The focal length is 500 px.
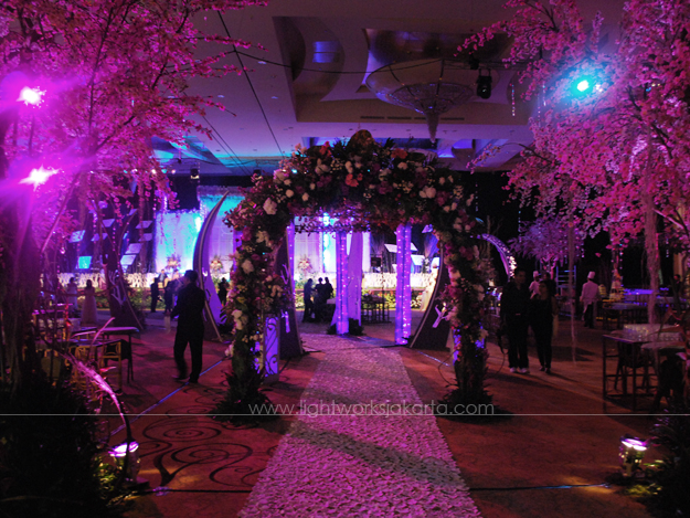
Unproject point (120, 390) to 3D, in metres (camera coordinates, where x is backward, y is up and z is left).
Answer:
(-6.19, -1.60, 2.74)

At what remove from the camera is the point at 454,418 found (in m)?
5.31

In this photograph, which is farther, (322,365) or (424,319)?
(424,319)

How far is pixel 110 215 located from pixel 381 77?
15.0 metres

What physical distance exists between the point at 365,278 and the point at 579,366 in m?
10.9

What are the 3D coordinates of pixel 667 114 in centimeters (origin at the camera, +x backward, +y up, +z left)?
(-328, 96, -214)

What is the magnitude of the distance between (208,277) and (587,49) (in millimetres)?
8628

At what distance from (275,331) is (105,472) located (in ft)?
12.3

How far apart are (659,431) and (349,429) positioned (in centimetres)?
267

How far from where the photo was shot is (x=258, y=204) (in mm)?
5963

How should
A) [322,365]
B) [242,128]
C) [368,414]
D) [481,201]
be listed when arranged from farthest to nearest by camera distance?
[481,201] > [242,128] > [322,365] > [368,414]

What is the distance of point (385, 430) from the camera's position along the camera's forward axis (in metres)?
4.89

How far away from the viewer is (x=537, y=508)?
3.23 meters

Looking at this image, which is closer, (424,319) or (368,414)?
(368,414)

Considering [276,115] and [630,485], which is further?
[276,115]

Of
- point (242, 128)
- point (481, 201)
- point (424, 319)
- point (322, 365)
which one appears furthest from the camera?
point (481, 201)

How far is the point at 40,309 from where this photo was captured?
3111 millimetres

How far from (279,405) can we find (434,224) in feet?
8.98

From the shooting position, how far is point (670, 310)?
329 centimetres

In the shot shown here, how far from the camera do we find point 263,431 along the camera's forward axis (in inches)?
193

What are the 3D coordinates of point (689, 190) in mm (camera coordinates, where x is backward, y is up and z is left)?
(-3372, 468, -2353)

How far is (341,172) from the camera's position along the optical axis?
18.6 ft

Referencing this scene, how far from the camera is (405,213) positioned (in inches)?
221
